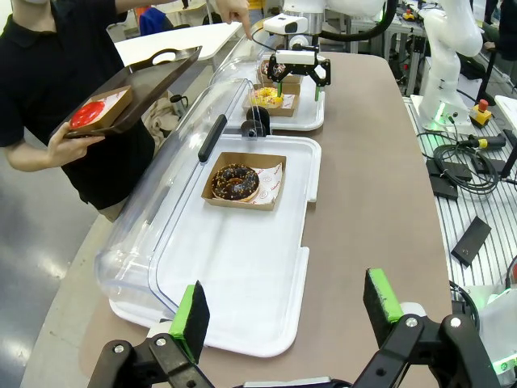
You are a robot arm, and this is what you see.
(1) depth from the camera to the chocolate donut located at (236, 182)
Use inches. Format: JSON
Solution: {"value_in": 22.1}
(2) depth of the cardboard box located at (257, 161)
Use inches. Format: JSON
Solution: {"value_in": 23.8}
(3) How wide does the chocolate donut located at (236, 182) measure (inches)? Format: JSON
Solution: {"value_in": 3.6}
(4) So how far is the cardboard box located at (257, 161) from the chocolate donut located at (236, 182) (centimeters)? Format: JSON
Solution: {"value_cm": 7.6}
